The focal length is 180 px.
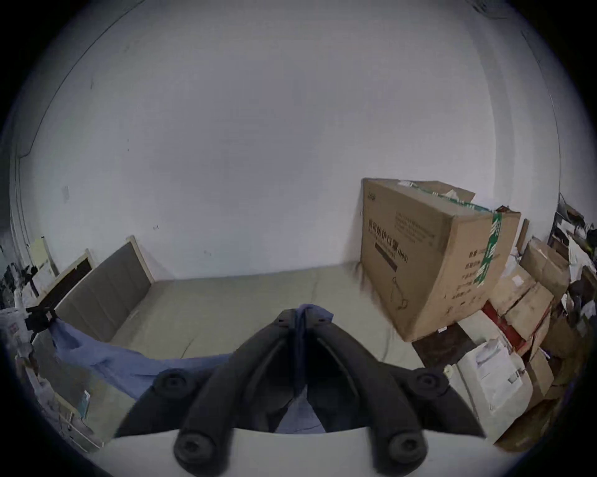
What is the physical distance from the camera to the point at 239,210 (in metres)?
0.878

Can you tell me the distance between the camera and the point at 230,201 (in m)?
0.855

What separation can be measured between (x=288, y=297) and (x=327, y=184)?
0.588 m

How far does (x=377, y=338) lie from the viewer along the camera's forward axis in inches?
21.95

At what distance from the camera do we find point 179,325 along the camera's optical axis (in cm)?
66.9

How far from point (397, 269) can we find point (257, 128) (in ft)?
2.834

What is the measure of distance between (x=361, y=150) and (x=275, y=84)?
0.530 metres

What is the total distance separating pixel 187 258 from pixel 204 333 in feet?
1.783

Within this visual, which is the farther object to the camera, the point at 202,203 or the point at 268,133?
the point at 202,203

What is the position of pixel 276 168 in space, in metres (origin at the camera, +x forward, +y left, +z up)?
(0.801, 0.103, 0.340)

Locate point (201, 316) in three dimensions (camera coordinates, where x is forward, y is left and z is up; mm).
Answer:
(731, 475, -380)

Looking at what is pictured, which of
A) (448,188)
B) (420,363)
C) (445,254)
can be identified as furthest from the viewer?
(448,188)

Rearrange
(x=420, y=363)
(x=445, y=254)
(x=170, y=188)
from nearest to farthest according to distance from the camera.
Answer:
(x=445, y=254), (x=420, y=363), (x=170, y=188)

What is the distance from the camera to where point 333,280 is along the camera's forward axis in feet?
2.983

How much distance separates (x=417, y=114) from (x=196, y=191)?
1282 millimetres

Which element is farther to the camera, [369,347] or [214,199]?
[214,199]

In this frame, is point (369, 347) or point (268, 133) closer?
point (369, 347)

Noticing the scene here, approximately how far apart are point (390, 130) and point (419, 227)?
599 mm

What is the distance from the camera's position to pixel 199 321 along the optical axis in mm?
701

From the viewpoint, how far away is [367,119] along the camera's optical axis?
69.9 cm

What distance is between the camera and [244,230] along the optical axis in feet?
3.032

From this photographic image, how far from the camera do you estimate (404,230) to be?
21.03 inches

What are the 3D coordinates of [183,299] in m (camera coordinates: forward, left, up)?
(0.838, 0.657, -0.350)
